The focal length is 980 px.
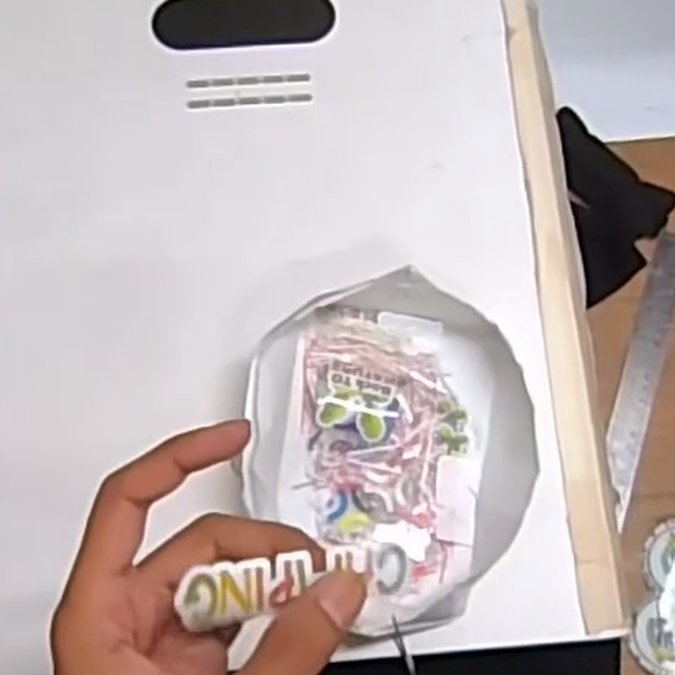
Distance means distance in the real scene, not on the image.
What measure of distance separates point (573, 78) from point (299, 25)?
0.466 meters

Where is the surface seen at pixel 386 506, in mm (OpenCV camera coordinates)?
(28, 98, 568)

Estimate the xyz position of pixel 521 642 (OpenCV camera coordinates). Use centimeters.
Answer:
(10.5, 17.4, 55.5)

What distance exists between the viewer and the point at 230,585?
0.313m

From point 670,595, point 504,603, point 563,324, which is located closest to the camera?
point 504,603

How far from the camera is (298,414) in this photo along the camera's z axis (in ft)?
1.921

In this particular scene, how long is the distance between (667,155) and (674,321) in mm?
138

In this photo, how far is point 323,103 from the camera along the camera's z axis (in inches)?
26.01

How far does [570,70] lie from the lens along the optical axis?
1.058m

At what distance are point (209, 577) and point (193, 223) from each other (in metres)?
0.370

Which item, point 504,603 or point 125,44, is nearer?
point 504,603

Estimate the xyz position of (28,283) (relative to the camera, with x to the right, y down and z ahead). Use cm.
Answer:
(-19.6, -3.4, 62.4)

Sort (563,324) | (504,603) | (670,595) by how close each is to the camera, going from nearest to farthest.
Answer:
1. (504,603)
2. (563,324)
3. (670,595)

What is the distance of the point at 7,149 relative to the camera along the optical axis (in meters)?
0.647

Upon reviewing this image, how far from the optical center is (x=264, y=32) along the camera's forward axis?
677mm

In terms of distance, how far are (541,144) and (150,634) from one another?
0.448 m

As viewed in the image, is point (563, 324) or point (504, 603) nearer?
point (504, 603)

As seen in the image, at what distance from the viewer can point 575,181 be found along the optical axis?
82.8cm

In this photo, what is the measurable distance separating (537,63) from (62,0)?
326 mm

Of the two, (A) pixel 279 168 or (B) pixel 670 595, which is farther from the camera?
(B) pixel 670 595

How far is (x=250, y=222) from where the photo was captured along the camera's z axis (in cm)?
64.2

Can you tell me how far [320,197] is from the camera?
0.645m

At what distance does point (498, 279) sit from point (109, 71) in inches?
11.56
